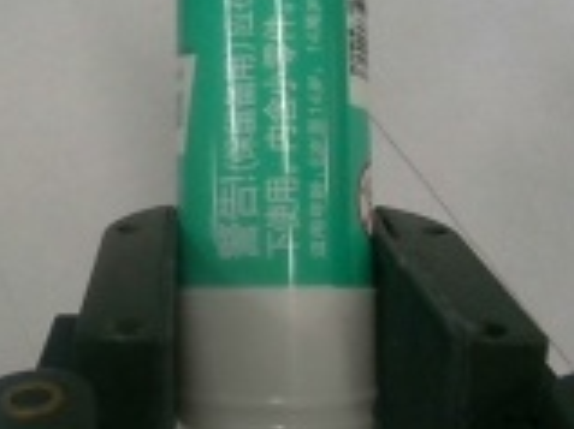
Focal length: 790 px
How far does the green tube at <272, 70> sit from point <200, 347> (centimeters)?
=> Approx. 3.0 centimeters
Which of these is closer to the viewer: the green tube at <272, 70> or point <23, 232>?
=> The green tube at <272, 70>
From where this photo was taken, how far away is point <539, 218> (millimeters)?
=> Approx. 163 millimeters
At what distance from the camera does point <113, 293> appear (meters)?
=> Approx. 0.074 meters
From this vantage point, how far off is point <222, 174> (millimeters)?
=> Approx. 80 millimeters
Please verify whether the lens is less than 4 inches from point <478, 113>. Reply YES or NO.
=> NO
